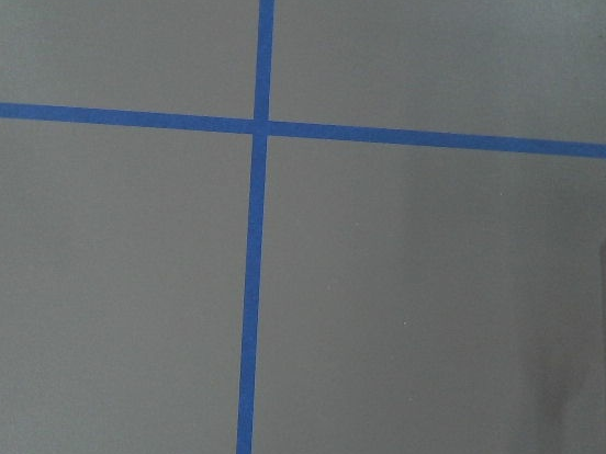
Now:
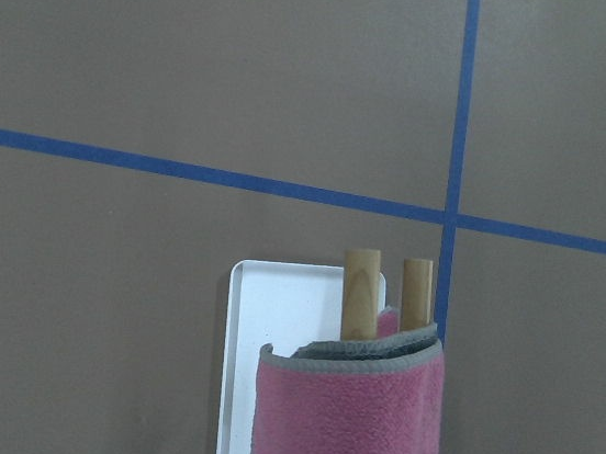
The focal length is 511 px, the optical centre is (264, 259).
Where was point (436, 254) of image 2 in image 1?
out of view
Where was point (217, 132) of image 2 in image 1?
[584, 108]
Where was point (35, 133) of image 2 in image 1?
[430, 130]
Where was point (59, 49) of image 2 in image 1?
[441, 51]
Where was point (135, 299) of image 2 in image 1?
[530, 271]
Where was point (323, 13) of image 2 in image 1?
out of view
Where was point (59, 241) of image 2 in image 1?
[461, 225]
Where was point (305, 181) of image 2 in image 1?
out of view
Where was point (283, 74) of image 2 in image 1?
out of view
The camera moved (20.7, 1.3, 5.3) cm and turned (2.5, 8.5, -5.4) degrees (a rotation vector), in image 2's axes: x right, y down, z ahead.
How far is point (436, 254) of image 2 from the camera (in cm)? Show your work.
In image 1: out of view, so can't triangulate
Estimated depth: about 36.5 cm
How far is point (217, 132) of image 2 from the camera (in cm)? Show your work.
In image 1: (584, 108)
Lens distortion: small
Corrected for the turn = (584, 108) rotated by (-2.5, -8.5, 5.4) degrees = (495, 167)
Parallax in x = 495 - 217 = 278 px
Pixels from centre = 495 - 264 = 231 px
Depth = (focal length * move right - pixels from centre * move ahead) / parallax = (511 * 20.7 - 231 * 5.3) / 278 = (10577.7 - 1224.3) / 278 = 9353.4 / 278 = 33.6 cm
